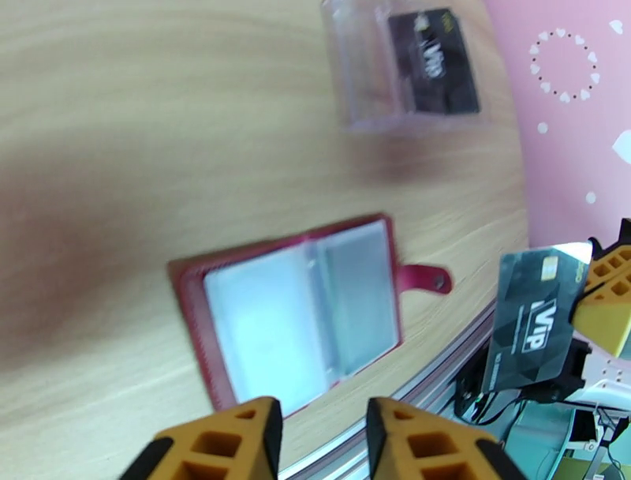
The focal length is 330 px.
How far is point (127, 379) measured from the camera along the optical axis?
12.9 centimetres

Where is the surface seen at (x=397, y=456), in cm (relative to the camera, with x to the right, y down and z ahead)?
(1.8, 4.6, 6.0)

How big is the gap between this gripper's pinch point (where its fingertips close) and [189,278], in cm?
9.3

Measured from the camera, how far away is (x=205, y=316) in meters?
0.15

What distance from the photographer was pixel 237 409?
0.08 meters

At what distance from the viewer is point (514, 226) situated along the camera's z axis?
472 millimetres

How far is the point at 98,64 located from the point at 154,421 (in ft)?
0.58

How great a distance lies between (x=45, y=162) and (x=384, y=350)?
24.1cm

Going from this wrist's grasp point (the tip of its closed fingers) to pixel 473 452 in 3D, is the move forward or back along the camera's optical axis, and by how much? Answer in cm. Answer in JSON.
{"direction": "back", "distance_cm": 3.3}

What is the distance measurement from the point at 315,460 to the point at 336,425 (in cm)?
3.3

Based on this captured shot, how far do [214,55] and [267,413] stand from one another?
16.7 centimetres

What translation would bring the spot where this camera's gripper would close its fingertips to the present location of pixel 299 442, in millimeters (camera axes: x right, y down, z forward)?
(-15, 85, 108)

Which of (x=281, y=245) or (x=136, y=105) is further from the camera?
(x=281, y=245)

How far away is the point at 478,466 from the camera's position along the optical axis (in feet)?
0.17

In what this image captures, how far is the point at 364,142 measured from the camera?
0.23 m

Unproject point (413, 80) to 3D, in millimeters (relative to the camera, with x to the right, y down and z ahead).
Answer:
(69, -119, 209)

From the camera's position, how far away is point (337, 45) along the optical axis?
8.06 inches

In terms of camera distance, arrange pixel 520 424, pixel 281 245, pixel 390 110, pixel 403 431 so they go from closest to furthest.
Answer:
pixel 403 431 → pixel 281 245 → pixel 390 110 → pixel 520 424

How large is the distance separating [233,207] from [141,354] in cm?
8.7

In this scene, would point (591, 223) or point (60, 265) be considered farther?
point (591, 223)

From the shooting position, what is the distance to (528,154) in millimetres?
563

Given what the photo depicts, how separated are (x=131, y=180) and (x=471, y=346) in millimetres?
392

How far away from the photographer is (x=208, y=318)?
0.15m

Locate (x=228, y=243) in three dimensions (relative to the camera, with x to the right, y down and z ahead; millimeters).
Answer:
(-45, -2, 164)

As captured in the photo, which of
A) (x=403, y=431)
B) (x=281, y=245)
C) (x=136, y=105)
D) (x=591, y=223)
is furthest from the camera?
(x=591, y=223)

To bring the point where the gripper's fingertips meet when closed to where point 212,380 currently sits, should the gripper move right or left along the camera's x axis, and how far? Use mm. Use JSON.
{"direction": "left", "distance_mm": 56}

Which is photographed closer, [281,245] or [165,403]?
[165,403]
